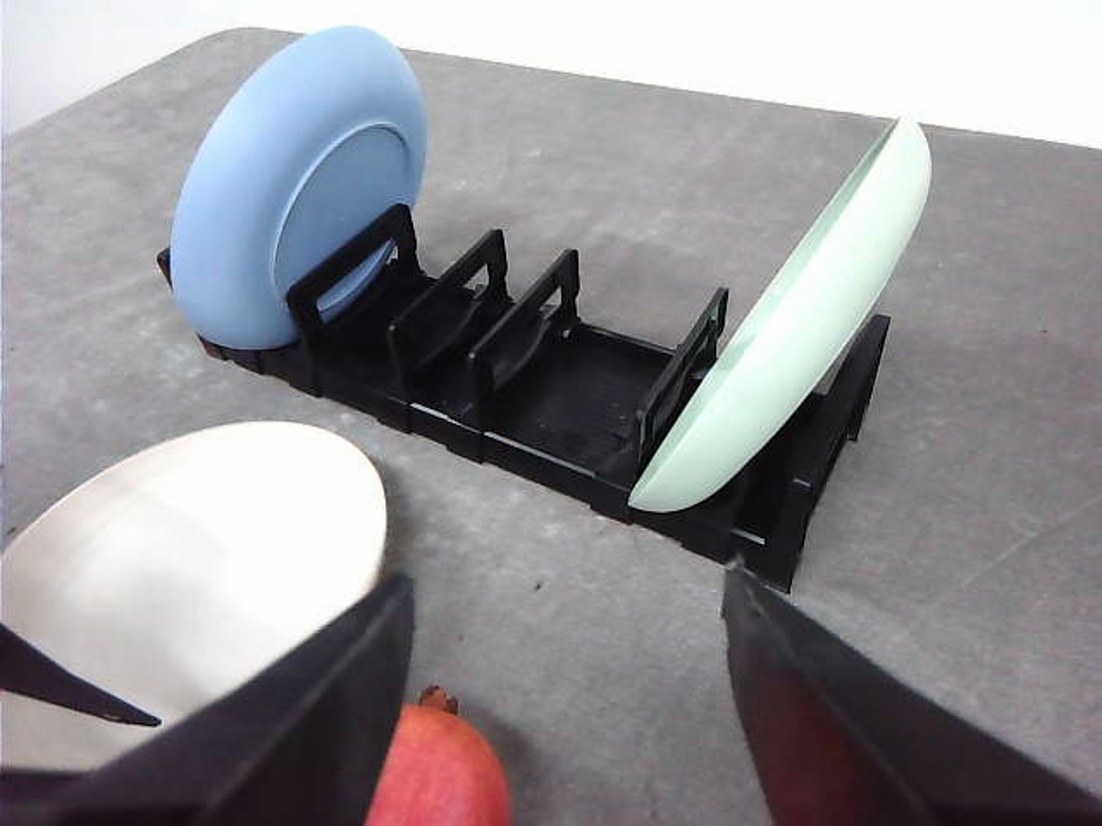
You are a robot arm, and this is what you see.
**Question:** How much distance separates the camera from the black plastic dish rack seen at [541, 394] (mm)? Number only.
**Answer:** 461

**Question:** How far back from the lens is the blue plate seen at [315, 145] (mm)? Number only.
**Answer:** 389

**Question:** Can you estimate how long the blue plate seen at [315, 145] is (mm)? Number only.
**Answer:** 179

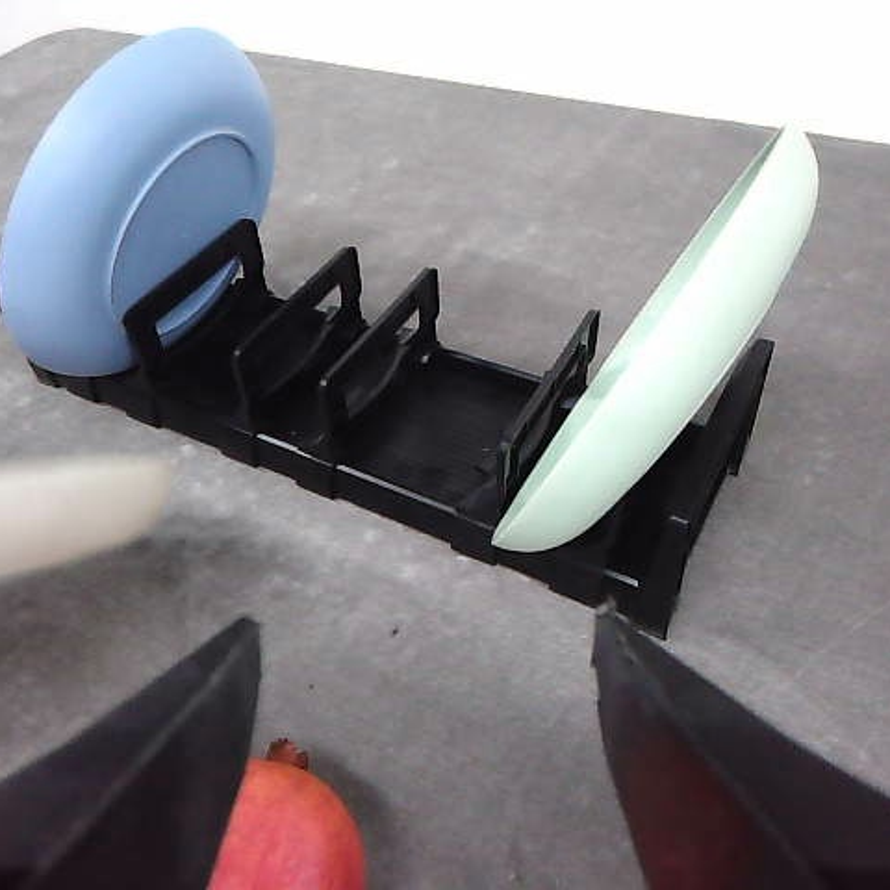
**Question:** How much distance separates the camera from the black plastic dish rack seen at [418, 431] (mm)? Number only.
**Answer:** 457

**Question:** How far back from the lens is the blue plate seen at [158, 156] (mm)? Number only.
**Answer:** 391

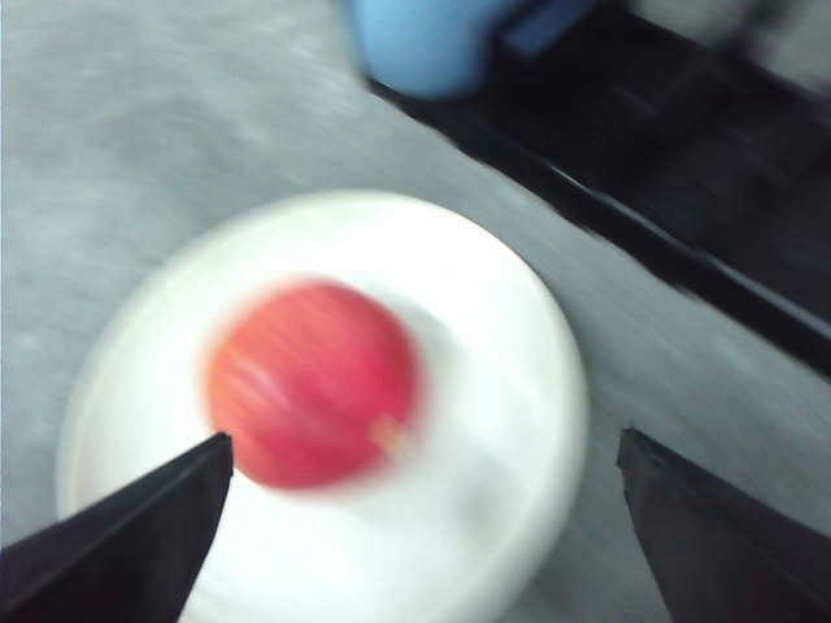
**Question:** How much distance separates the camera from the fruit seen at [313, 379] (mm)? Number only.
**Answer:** 198

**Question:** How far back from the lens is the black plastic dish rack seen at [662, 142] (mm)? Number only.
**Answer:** 258

